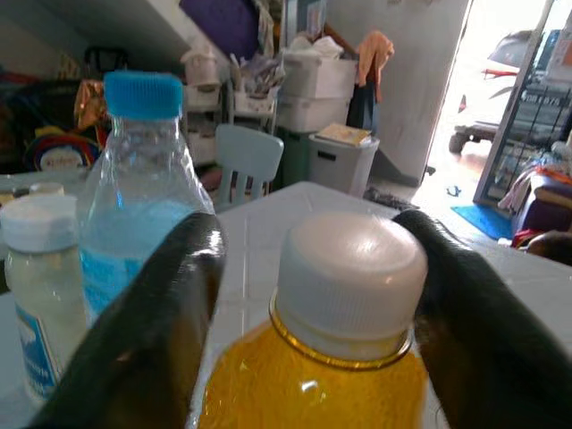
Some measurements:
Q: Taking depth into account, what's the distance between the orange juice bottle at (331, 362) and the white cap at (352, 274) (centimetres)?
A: 1.9 centimetres.
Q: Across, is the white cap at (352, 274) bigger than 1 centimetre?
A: Yes.
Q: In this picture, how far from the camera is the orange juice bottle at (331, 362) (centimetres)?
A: 7.0 centimetres.
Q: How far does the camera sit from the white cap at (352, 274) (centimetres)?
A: 6.5 centimetres.
